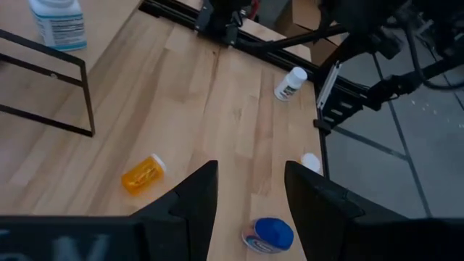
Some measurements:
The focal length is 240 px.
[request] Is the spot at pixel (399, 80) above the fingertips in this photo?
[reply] yes
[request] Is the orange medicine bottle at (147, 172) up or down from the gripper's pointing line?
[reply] down
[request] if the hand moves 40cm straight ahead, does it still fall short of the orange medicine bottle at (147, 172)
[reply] no
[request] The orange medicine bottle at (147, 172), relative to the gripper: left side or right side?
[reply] left
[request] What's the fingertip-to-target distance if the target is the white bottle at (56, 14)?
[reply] approx. 31.6cm
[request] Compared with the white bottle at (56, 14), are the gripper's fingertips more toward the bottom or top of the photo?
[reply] bottom
